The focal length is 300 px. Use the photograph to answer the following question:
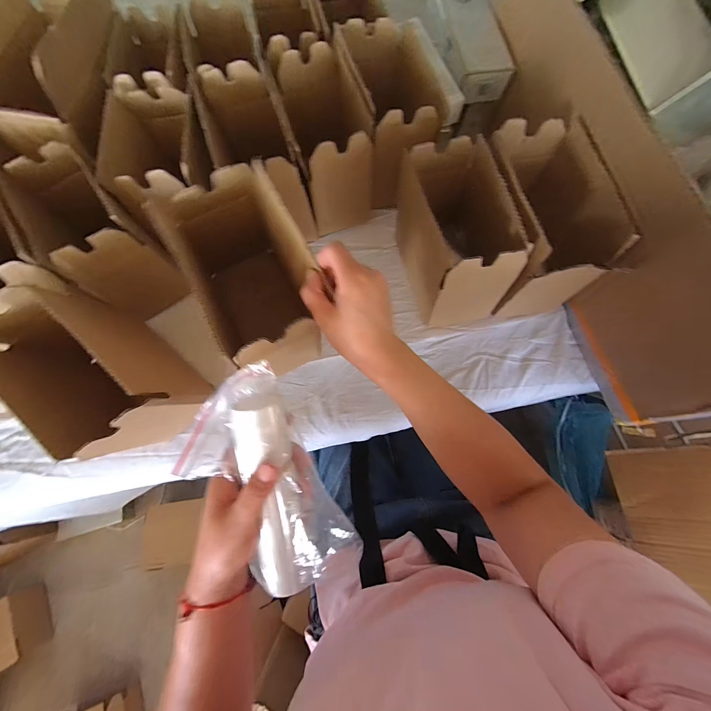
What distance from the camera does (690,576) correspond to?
421mm

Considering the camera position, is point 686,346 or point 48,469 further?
point 48,469

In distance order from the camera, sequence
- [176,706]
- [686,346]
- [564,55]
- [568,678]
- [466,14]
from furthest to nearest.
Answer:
1. [466,14]
2. [564,55]
3. [686,346]
4. [176,706]
5. [568,678]

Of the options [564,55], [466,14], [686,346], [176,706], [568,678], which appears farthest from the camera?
[466,14]

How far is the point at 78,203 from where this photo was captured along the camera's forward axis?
18.86 inches

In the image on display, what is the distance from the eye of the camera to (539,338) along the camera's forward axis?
47.7cm

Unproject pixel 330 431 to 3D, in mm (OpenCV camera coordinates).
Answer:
(-38, 113, 456)

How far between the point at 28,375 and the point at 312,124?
53.5cm

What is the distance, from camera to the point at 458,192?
1.519ft

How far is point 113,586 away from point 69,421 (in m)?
1.161

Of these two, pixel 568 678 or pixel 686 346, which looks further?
pixel 686 346

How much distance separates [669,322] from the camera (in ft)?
0.980

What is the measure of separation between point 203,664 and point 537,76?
78.0cm

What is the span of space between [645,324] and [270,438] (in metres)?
0.405

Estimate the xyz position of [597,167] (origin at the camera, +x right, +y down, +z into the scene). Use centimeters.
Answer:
(27.9, -21.7, 35.1)

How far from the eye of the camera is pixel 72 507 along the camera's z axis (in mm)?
890

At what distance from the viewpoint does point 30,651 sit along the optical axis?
0.951 meters

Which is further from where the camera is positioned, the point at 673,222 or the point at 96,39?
the point at 96,39

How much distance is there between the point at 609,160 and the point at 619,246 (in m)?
0.096

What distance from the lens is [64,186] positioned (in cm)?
45.4

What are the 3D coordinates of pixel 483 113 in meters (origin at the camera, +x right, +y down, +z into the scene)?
(0.228, -0.431, 0.543)

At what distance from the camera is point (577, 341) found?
481 mm

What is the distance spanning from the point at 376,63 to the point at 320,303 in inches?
18.20
